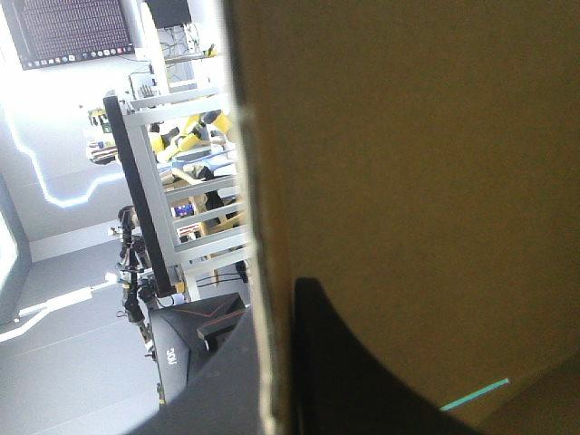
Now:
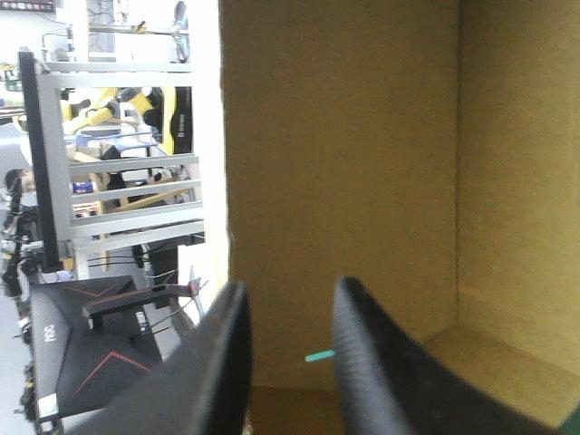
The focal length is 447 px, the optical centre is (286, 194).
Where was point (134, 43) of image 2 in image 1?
[208, 67]
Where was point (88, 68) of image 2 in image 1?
[169, 100]
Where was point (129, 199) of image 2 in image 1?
[227, 216]
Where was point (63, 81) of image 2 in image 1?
[148, 117]
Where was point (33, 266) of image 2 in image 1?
[149, 293]
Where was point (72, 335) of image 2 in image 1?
[192, 357]
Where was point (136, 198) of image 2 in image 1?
[233, 214]
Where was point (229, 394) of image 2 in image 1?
on the gripper
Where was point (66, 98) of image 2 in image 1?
[157, 130]
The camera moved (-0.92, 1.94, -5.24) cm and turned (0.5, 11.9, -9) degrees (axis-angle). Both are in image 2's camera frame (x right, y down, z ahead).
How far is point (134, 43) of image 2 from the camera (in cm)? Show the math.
Match in image 1: (208, 67)
Lens distortion: small
Corrected for the turn = (208, 67) rotated by (-0.5, -11.9, 9) degrees = (130, 46)
Shift in x = 130 - 134 = -4 px, too small to triangulate
Depth by eye ~ 358.5 cm
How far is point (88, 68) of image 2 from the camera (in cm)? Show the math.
Match in image 1: (169, 100)
Lens distortion: small
Corrected for the turn = (169, 100) rotated by (-0.5, -11.9, 9) degrees = (81, 71)
Shift in x = 81 - 88 = -7 px, too small to triangulate
Depth by eye ~ 188.5 cm
